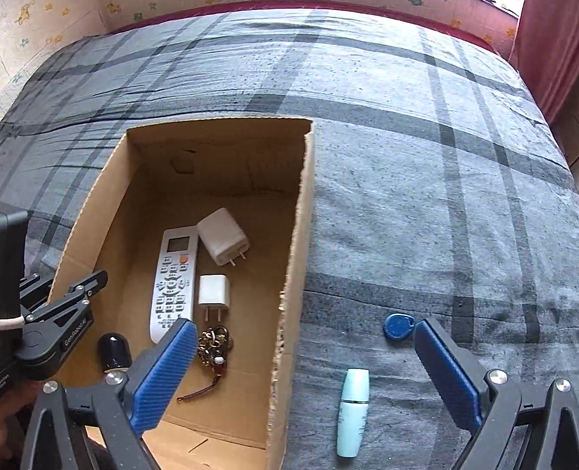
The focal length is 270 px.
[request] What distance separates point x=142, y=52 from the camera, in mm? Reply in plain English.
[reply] Seen from the camera, point x=142, y=52 lies at a depth of 589 mm.
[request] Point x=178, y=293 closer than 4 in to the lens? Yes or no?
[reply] No.
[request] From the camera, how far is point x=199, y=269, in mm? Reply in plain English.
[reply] Point x=199, y=269 sits 281 mm from the camera.
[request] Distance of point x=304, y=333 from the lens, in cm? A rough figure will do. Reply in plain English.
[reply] From where the picture was taken, point x=304, y=333 is about 25 cm away.
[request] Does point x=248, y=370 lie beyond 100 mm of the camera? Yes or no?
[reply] Yes.
